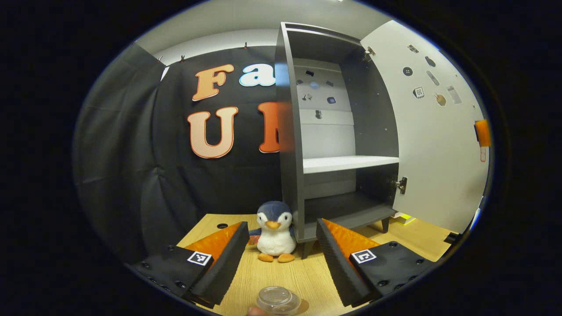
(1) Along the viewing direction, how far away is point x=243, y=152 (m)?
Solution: 0.70 m
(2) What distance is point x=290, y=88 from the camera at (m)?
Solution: 0.27 m
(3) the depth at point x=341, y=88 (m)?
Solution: 0.59 m
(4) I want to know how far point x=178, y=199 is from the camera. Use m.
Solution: 0.66 m
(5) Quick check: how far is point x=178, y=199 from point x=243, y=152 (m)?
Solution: 0.55 m
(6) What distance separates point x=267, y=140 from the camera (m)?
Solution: 0.69 m
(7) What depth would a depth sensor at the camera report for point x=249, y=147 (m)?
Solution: 0.70 m
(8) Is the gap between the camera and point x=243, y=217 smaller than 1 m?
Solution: yes
